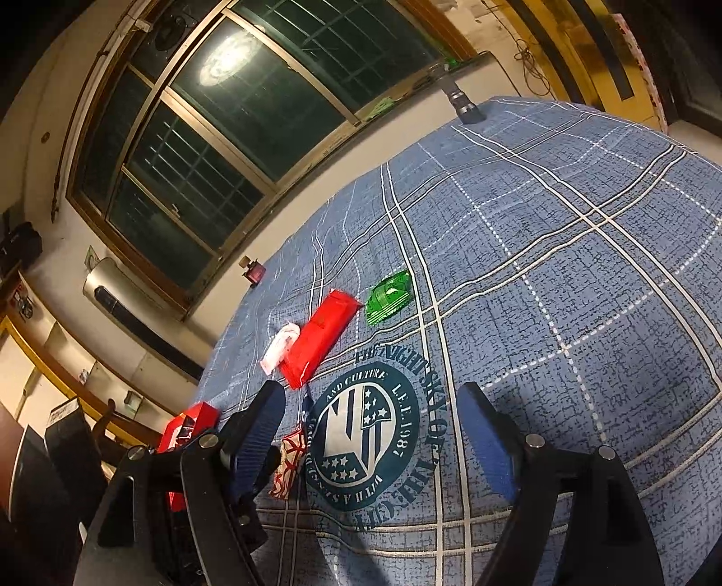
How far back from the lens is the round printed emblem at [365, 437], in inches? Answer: 7 in.
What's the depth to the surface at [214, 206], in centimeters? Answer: 160 cm.
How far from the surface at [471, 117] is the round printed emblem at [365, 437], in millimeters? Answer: 543 mm.
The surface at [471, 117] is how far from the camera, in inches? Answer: 16 in.
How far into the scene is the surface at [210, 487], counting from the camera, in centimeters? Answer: 5 cm.
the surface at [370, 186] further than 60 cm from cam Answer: No.
